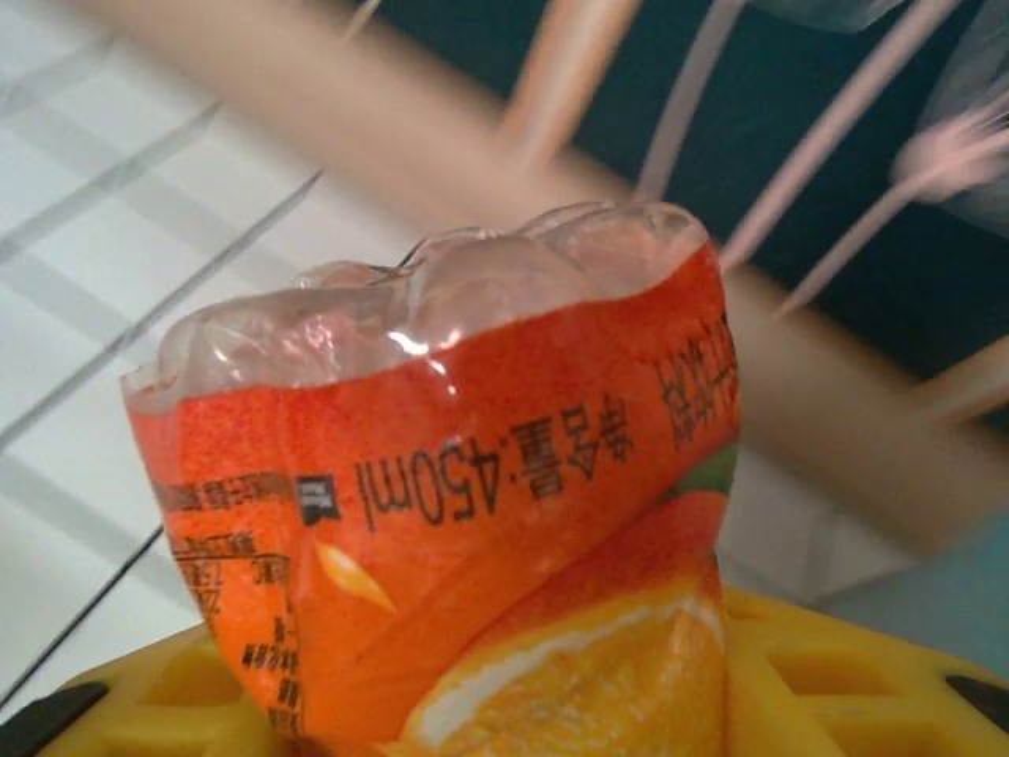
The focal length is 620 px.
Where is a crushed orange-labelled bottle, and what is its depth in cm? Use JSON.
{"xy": [473, 521], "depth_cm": 5.3}
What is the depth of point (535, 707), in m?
0.054
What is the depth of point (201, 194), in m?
0.464
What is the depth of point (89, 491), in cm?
34.4
